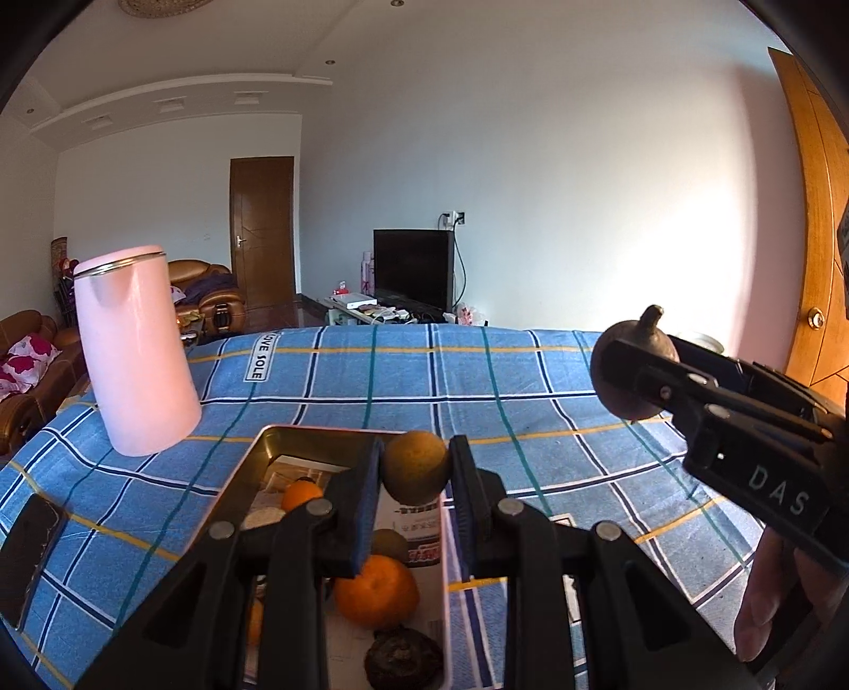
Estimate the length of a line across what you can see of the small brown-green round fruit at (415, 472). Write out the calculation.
Actual size: about 2.7 cm
Edges: (415, 430), (415, 506)
Apparent size = 506 - 430 = 76 px
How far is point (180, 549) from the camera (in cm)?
16.4
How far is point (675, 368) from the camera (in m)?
0.088
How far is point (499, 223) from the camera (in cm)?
147.4
